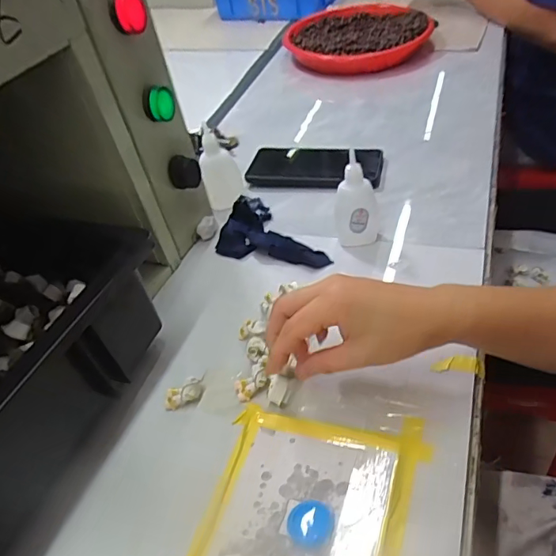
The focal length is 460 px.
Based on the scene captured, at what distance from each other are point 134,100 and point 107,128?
1.47 inches

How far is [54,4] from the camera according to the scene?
1.215 ft

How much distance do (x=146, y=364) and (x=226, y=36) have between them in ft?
3.117

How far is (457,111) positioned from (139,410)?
22.08 inches

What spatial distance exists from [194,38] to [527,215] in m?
0.823

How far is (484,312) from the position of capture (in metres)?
0.307

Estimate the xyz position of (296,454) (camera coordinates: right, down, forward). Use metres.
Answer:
(0.014, 0.130, 0.320)

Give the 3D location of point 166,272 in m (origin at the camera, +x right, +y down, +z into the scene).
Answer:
(-0.114, 0.000, 0.510)

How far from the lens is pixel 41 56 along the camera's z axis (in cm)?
35.6

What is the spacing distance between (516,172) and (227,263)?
35.13 inches

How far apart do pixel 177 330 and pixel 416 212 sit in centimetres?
28.7

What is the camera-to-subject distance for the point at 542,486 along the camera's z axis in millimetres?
416

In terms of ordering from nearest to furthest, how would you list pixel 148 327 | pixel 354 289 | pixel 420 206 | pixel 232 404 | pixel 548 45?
pixel 354 289, pixel 232 404, pixel 148 327, pixel 420 206, pixel 548 45

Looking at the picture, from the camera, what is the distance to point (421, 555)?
0.254 m

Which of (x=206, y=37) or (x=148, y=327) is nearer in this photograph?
(x=148, y=327)

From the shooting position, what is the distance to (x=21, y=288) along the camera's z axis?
44.7 centimetres

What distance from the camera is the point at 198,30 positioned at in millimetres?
1166

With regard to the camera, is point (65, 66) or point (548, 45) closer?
point (65, 66)

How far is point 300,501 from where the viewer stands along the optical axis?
293 mm

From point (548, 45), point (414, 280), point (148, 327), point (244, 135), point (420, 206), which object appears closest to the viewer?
point (148, 327)

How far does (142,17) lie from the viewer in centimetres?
42.7

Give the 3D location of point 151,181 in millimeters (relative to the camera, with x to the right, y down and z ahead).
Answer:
(-116, -84, 476)

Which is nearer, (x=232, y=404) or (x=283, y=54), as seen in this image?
(x=232, y=404)
